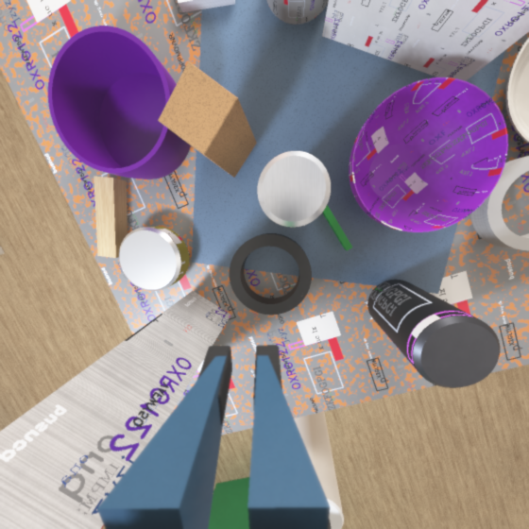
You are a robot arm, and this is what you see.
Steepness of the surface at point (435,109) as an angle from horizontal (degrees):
62
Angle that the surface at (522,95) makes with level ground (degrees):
0
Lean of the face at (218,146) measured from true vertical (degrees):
0
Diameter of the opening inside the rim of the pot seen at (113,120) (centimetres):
12
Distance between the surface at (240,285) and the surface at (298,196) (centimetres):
16
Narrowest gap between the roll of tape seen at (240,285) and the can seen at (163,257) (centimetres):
6
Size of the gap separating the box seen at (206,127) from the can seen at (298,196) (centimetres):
5
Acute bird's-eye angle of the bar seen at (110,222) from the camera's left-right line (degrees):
84
